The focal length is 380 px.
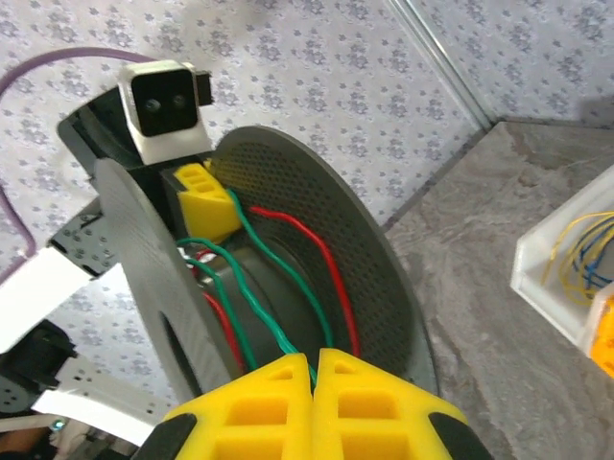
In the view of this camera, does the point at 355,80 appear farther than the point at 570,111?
Yes

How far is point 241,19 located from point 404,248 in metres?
0.517

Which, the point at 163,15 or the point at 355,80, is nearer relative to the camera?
the point at 163,15

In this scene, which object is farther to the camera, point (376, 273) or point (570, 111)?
point (570, 111)

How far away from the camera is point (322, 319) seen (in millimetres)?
168

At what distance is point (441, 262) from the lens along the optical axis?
615 mm

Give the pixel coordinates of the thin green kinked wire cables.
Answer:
[252, 299]

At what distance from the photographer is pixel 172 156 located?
0.877ft

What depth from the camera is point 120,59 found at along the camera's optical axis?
0.654m

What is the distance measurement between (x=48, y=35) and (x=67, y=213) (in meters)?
0.309

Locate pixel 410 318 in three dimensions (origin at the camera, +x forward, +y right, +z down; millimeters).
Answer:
(128, 35, 30)

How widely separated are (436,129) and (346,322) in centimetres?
75.1

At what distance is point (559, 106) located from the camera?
0.613 meters

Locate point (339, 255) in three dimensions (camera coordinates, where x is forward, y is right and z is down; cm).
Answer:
(15.1, 1.2, 1.0)

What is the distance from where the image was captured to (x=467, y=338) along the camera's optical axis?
0.484 metres

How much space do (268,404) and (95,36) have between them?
76.2cm

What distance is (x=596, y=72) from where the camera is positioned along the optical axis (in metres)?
0.504

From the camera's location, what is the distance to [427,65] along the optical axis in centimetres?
76.1
